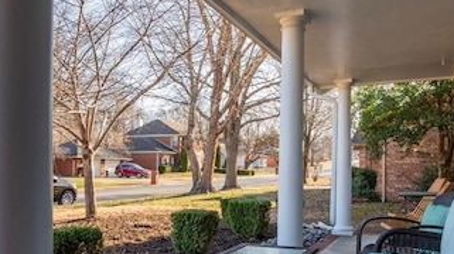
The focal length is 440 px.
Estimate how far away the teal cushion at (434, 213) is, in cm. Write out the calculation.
Edge pixels: (438, 204), (431, 226)
Real size ≈ 21.0 cm
Apparent size = √((438 - 431)² + (226 - 204)²) = 23 px
Distance = focal length · real size / apparent size = 440 · 21.0 / 23 = 401.7 cm
